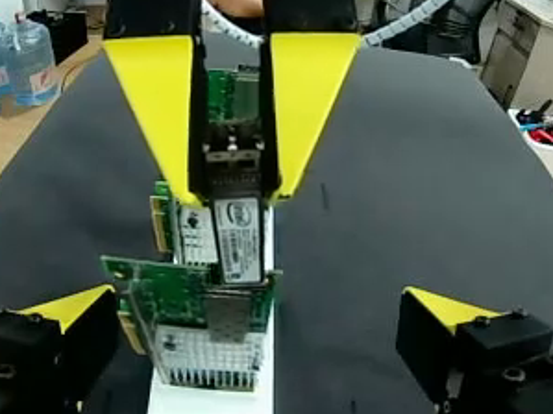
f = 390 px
The green circuit card near (195, 318) or the point at (420, 226): which one is nearer the camera?

the green circuit card near (195, 318)

For this image, determine the depth of the point at (10, 58).

roughly 1490 millimetres

Depth order question: does the point at (6, 320) come after the small silver metal optical module near (235, 233) going away from the camera? Write 1 for yes and 0 for no.

0

Measure how far the small silver metal optical module near (235, 233) and the green circuit card near (195, 318) are from each other.

roughly 69 millimetres

Relative to the point at (326, 233), how far back does the point at (124, 106) sit?

roughly 111 millimetres

